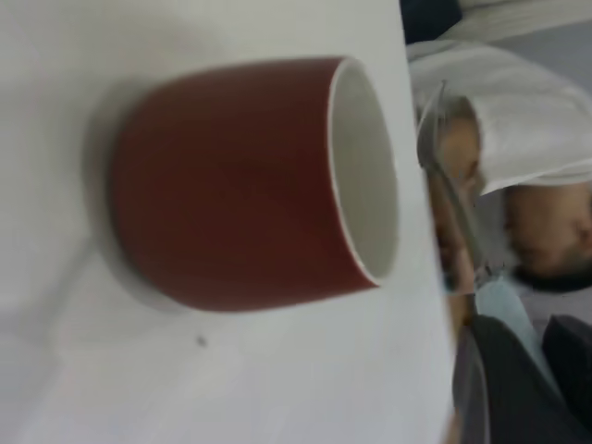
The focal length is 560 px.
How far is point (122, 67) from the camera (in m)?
0.216
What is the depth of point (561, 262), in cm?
114.7
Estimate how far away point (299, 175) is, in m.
0.165
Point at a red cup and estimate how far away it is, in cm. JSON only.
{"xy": [250, 184], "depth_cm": 17.1}
